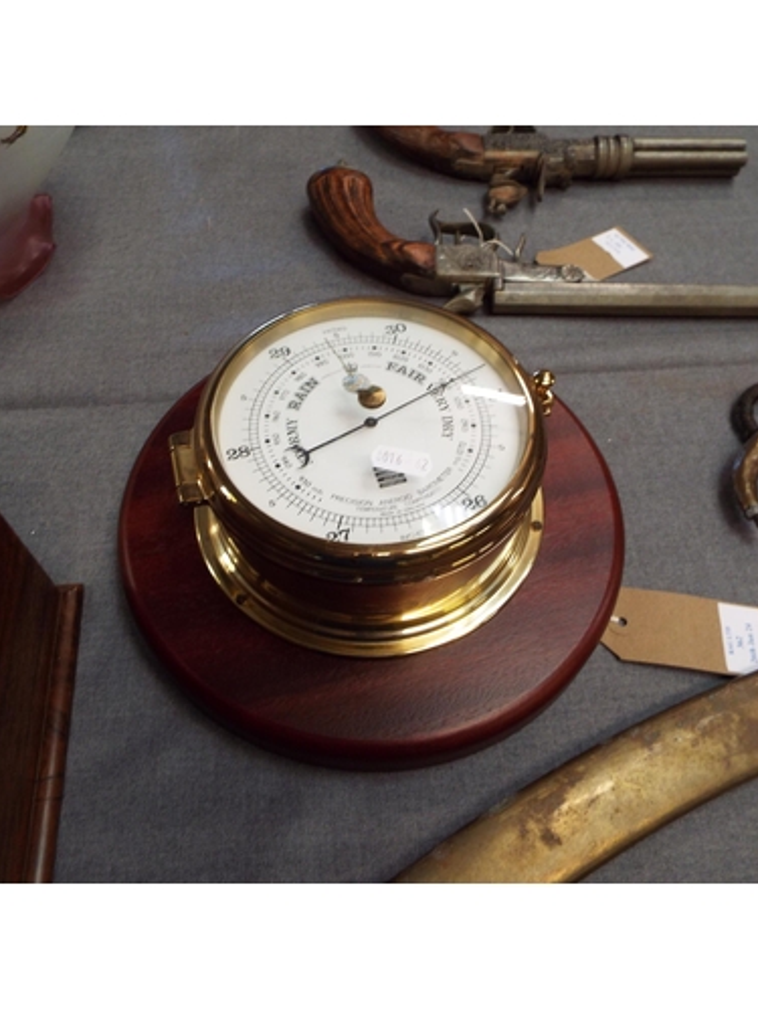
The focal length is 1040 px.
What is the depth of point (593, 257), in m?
0.661
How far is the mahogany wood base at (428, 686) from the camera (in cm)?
44.8
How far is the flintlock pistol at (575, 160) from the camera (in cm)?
69.3
